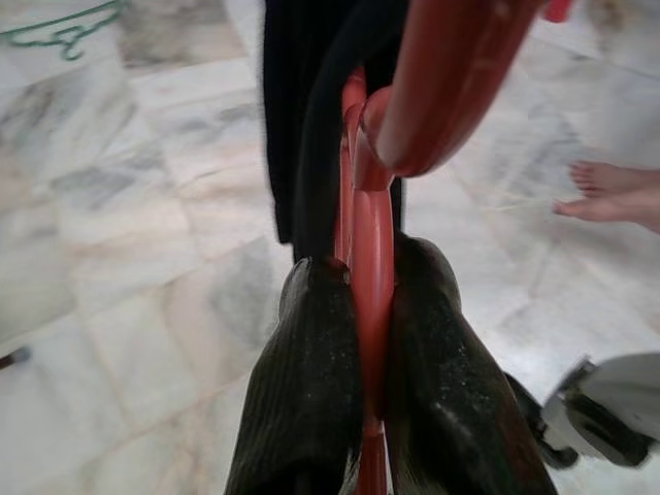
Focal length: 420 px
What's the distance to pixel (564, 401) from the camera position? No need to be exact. The camera is separated from pixel (564, 401) by 440 millimeters.
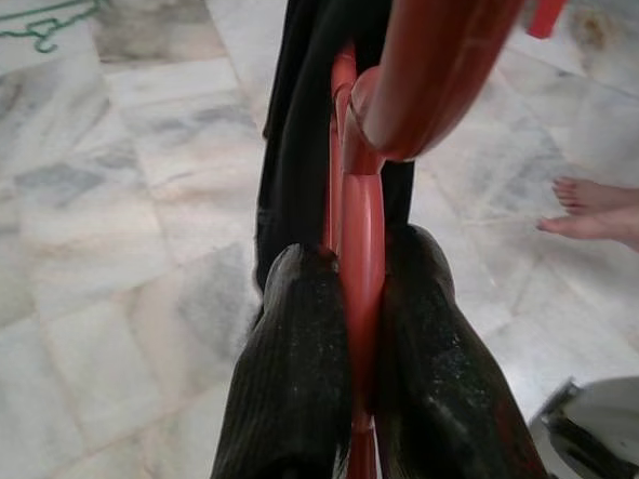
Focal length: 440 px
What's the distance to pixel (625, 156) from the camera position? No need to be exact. The camera is separated from pixel (625, 156) by 1024 millimeters.
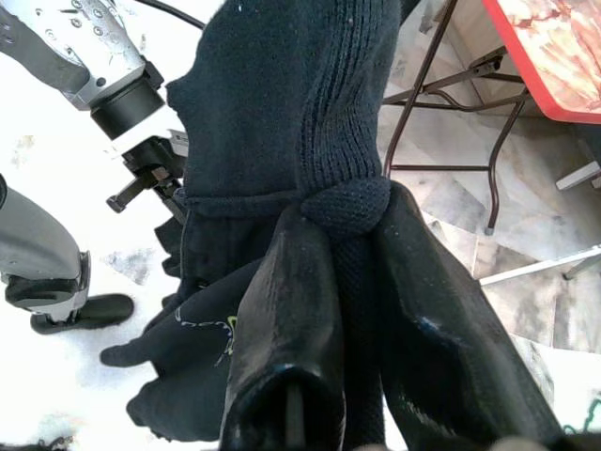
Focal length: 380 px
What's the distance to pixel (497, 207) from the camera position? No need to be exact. The camera is separated from pixel (497, 207) by 1234 millimeters.
